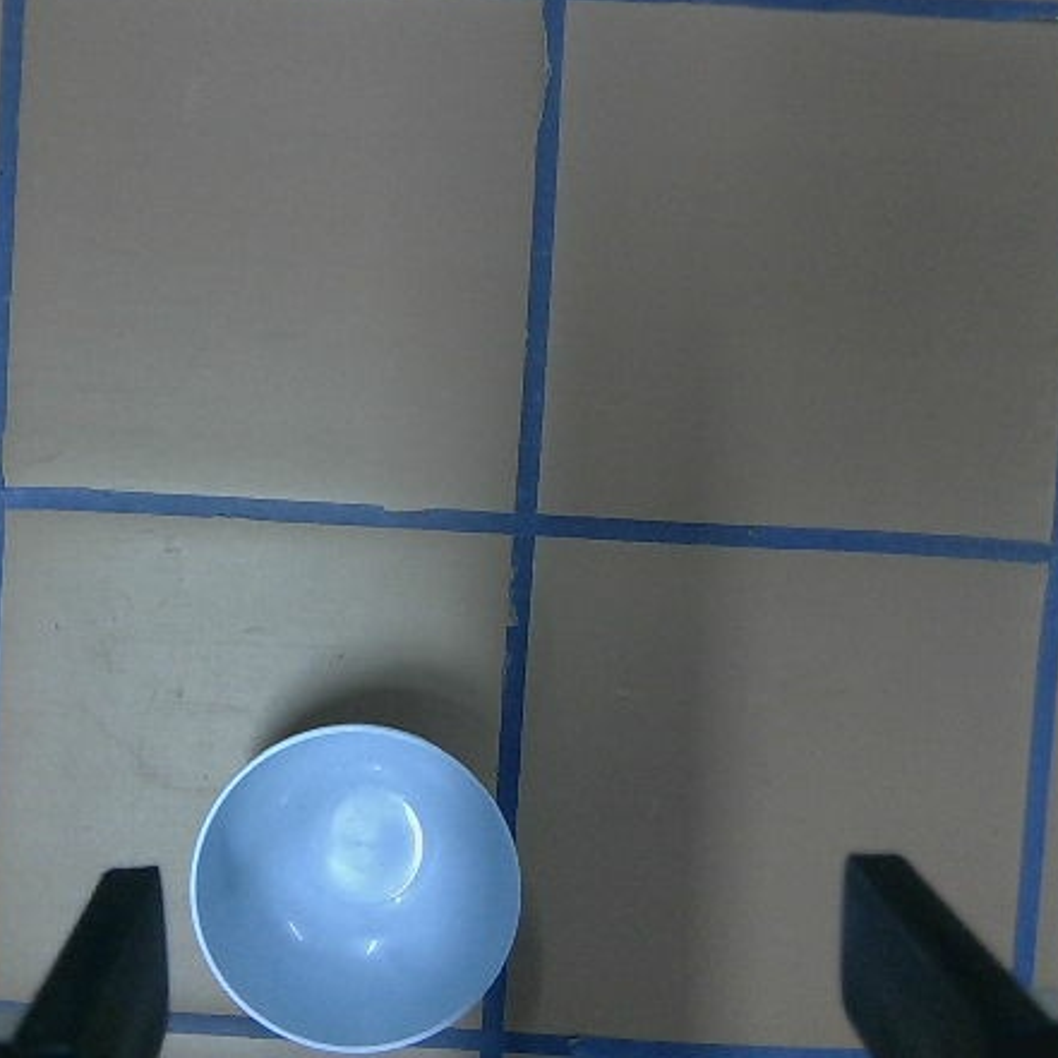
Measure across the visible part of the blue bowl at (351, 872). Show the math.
Real size ~ 13.4 cm
Edges: (210, 961), (500, 816)
Apparent size = sqrt((500 - 210)**2 + (961 - 816)**2) = 324 px
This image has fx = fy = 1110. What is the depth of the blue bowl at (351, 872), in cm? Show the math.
Distance = focal length * real size / apparent size = 1110 * 13.4 / 324 = 45.9 cm
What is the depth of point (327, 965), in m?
0.49
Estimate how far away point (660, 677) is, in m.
0.50
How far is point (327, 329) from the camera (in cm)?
49.8
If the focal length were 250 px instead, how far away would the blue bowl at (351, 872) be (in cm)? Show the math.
Distance = focal length * real size / apparent size = 250 * 13.4 / 324 = 10.3 cm
